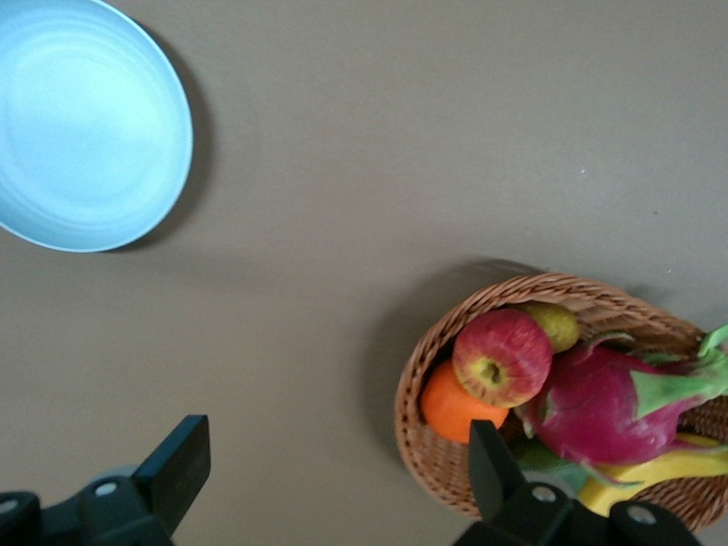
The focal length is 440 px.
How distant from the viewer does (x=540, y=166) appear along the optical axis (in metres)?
0.392

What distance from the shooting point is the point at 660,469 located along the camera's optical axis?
36.0cm

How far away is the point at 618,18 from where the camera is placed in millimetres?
364

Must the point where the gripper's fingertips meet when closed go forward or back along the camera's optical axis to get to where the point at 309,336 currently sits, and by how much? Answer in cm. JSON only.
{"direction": "forward", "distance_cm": 25.8}

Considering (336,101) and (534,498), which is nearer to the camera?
(534,498)

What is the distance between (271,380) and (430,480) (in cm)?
17.6

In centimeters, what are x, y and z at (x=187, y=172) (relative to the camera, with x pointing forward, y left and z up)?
(35.3, 14.5, 8.5)

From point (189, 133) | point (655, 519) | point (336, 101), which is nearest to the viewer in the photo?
point (655, 519)

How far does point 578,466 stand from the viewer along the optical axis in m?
0.377

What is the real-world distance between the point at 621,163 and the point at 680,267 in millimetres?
122

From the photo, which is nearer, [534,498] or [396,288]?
[534,498]

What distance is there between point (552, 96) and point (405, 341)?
256 mm

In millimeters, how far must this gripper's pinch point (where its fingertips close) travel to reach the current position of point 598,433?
266

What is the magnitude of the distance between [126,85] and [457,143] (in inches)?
10.92

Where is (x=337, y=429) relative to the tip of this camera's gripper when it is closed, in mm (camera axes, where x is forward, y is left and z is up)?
(284, 21, -92)

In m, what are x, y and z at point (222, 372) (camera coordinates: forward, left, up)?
(0.428, 0.141, -0.092)

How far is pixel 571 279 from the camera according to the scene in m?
0.357

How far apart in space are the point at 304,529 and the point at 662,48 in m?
0.577

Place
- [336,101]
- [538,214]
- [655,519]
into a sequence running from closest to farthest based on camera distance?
[655,519], [336,101], [538,214]

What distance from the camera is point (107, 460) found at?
446 millimetres

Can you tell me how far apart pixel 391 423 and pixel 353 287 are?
150 millimetres

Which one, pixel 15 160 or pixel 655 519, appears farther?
pixel 15 160

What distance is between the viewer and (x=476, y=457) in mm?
139

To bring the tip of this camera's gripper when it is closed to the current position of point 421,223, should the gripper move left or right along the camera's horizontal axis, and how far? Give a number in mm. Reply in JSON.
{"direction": "right", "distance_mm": 59}

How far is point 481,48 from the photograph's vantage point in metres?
0.366

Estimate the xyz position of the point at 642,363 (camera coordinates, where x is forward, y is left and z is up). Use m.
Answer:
(0.358, -0.225, -0.070)

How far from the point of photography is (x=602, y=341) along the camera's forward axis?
407mm
